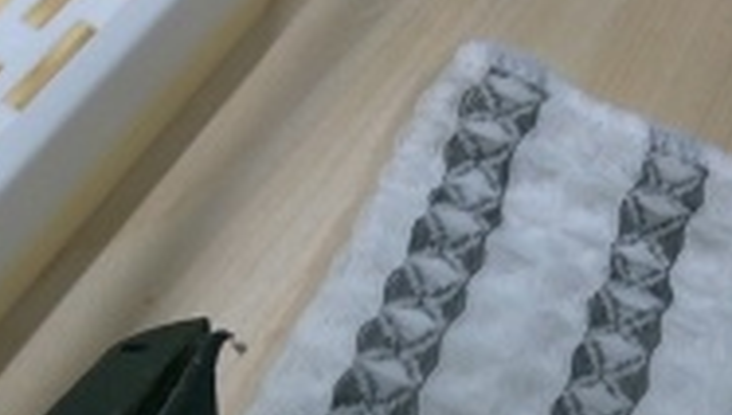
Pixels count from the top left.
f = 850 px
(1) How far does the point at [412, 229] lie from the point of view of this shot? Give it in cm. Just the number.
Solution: 15.2
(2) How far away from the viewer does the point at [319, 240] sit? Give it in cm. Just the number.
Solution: 16.1
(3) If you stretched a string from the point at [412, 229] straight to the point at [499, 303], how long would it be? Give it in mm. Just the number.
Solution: 20
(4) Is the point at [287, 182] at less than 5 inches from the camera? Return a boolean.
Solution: false
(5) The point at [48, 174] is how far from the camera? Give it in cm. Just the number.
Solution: 14.4
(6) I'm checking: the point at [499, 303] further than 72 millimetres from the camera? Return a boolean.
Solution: true
